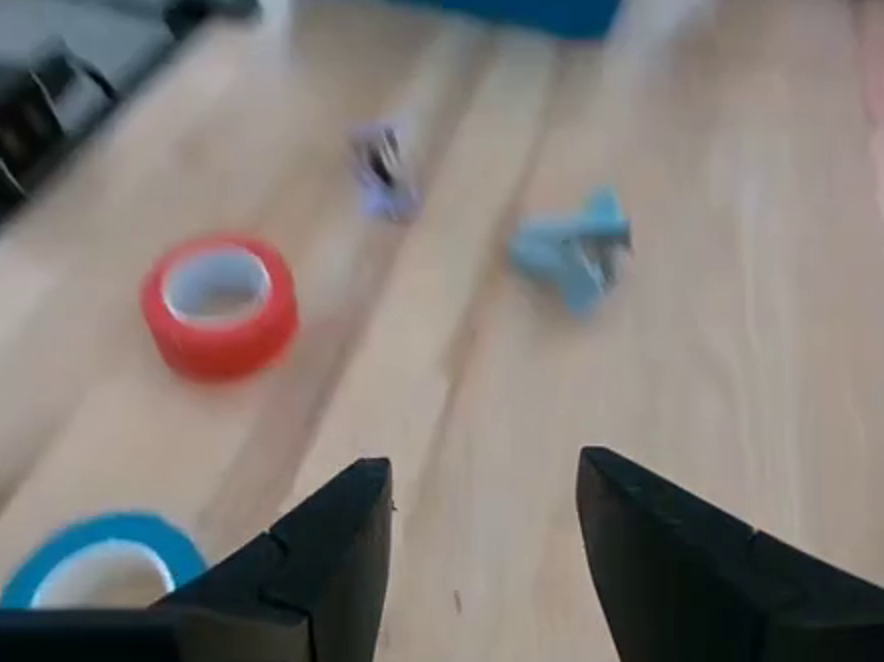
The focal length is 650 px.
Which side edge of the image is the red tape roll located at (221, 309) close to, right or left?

Left

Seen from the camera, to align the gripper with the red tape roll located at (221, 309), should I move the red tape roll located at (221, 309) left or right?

Right

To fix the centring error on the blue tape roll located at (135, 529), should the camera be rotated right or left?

Left

